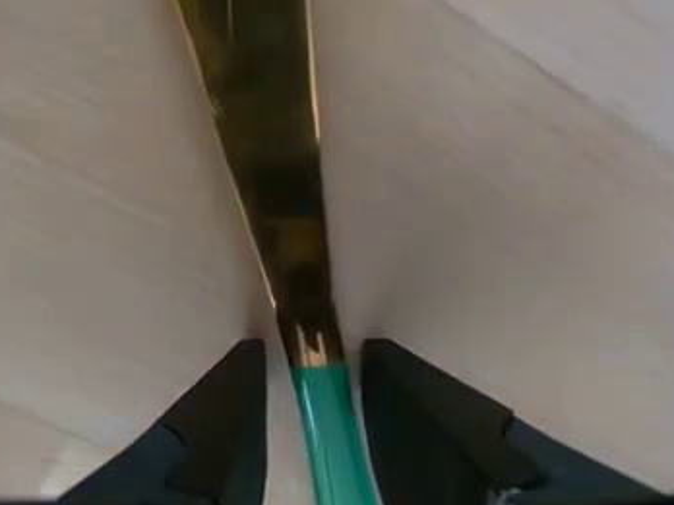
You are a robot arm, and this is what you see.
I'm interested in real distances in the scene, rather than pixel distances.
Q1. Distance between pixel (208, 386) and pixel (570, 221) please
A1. 6.4 cm

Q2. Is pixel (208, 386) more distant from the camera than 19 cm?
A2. No

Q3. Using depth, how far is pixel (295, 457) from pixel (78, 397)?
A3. 4.2 cm

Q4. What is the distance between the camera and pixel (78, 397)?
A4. 11.0 cm

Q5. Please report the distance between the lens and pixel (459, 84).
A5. 9.9 cm

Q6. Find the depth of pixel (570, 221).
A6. 10.7 cm

